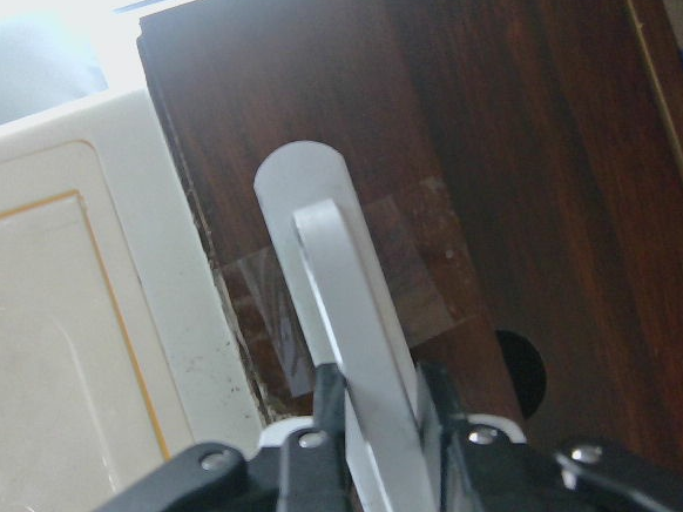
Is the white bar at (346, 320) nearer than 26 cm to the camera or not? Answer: Yes
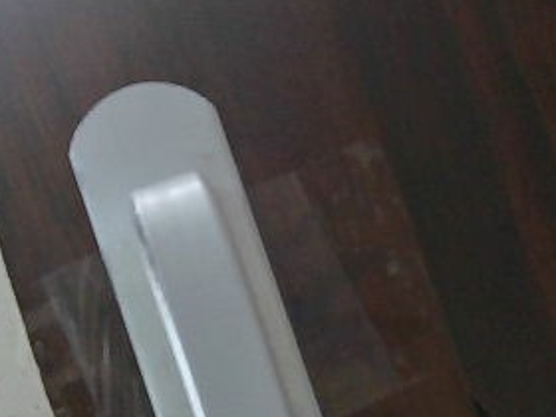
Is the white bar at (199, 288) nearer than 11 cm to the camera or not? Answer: No
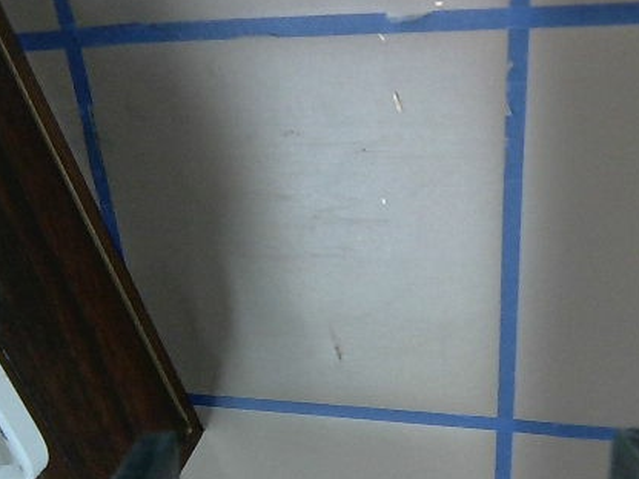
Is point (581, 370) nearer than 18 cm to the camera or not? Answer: No
